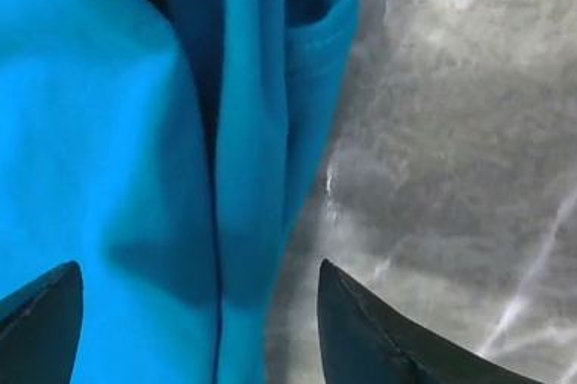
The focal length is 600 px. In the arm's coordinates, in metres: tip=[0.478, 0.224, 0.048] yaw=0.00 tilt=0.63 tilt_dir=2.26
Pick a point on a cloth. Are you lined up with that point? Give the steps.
Cloth: at (12, 59)
Where the gripper would land if it went straight down: (212, 262)
Error right in the picture ≈ -0.063 m
Error up in the picture ≈ 0.048 m
Picture right, in the arm's axes = (cos(yaw), sin(yaw)) = (cos(0.00), sin(0.00)) = (1.000, 0.000)
Picture up, in the arm's axes = (-sin(yaw), cos(yaw)) = (0.000, 1.000)
Move = error right × picture right + error up × picture up = -0.063 × (1.000, 0.000) + 0.048 × (0.000, 1.000) = (-0.063, 0.048) m
Goal = tip + move = (0.478, 0.224) + (-0.063, 0.048) = (0.415, 0.272) m
Distance to move = √((-0.063)² + 0.048²) = 0.079 m
Lined up (within 0.02 m)? 0.079 ≥ 0.02, so no
